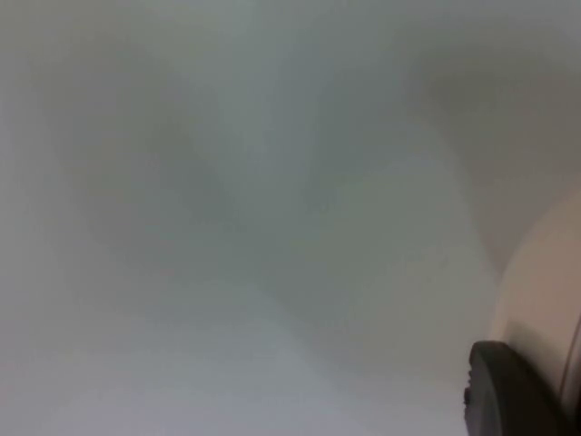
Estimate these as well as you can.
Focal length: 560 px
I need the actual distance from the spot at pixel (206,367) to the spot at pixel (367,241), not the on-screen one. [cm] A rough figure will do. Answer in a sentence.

Measured point to point, the spot at pixel (206,367) and the spot at pixel (367,241) are 8 cm apart.

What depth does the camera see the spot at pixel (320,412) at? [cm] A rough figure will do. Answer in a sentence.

The camera is separated from the spot at pixel (320,412) by 22 cm.

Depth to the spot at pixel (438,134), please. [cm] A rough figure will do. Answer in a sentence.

Judging by eye, the spot at pixel (438,134) is 21 cm from the camera.

